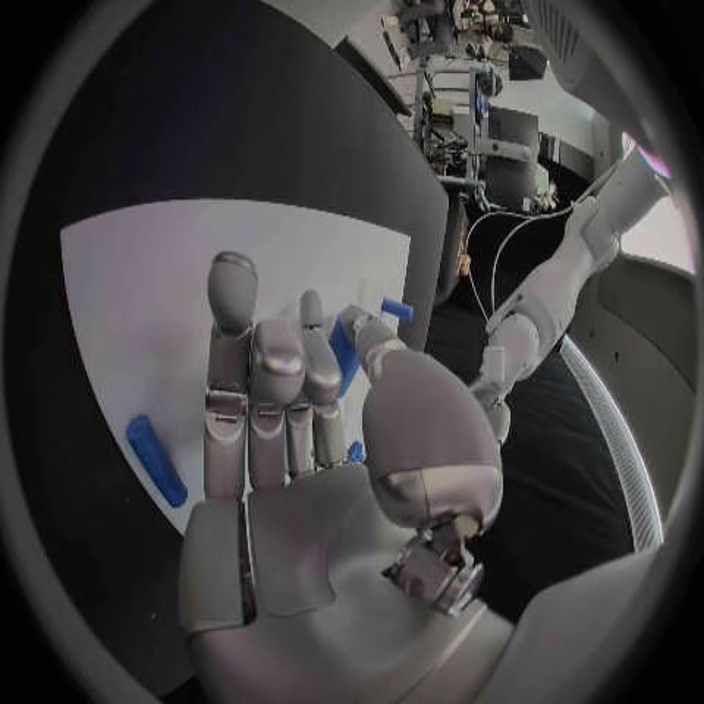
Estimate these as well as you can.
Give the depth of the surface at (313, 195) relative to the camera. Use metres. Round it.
Somewhere near 0.13 meters.
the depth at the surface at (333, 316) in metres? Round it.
Approximately 0.19 meters.
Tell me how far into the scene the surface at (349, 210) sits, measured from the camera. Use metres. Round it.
0.17 meters, roughly.
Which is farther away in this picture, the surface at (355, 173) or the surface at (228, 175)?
The surface at (355, 173), it's more distant.
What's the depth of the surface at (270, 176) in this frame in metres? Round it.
0.10 meters.
